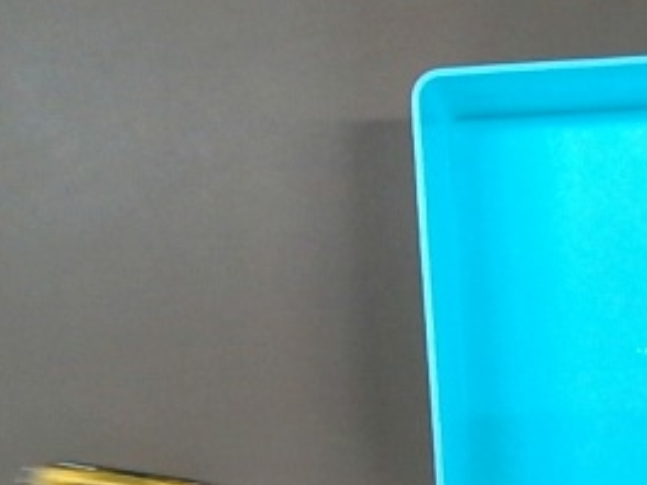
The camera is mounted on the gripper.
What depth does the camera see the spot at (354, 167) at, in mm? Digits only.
580
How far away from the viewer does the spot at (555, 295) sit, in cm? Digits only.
55.3
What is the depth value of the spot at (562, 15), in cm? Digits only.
55.4
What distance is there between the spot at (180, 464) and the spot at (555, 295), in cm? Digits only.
25.2
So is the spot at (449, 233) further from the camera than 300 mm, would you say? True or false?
true
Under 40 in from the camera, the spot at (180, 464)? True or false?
true
